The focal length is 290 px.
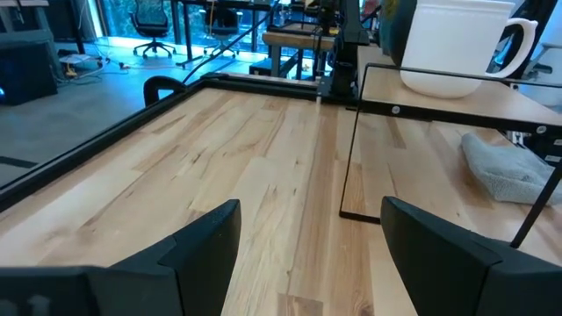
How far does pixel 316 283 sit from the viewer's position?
0.883 feet

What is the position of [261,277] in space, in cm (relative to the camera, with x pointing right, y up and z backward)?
(-2.1, -11.1, -26.9)

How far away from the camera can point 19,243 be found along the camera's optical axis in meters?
0.279

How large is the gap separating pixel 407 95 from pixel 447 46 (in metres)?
0.059

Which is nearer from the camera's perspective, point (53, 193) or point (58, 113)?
point (53, 193)

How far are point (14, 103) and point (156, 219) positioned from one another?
11.374ft

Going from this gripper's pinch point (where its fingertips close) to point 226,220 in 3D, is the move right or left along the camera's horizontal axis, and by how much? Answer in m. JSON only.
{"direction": "left", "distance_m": 0.027}

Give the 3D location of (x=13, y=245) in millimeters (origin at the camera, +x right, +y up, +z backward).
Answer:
(-265, -83, -276)

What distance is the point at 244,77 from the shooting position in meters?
0.824

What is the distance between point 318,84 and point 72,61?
12.348 feet

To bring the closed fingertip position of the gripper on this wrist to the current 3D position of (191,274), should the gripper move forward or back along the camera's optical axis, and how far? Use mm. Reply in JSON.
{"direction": "back", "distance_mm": 45}

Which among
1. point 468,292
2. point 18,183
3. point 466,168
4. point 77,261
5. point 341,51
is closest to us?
point 468,292

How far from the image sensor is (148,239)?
11.72 inches

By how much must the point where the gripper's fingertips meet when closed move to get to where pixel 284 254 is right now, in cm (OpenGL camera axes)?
(-0.9, -7.8, -18.7)

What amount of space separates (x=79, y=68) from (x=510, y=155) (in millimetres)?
4356

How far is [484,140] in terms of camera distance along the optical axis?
59.1 cm

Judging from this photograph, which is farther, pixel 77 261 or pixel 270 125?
pixel 270 125

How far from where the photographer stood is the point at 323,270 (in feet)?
0.926

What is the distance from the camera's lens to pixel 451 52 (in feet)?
0.931

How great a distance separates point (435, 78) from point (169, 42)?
4.875 metres

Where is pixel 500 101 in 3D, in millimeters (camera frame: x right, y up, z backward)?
(243, 67, -316)

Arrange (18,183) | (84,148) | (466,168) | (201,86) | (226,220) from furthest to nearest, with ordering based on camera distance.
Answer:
(201,86) → (466,168) → (84,148) → (18,183) → (226,220)

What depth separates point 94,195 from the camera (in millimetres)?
351

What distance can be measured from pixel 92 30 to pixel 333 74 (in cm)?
507.6

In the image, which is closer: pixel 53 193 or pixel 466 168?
pixel 53 193

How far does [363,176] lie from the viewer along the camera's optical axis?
44.2 cm

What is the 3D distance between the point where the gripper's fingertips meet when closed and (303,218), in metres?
0.244
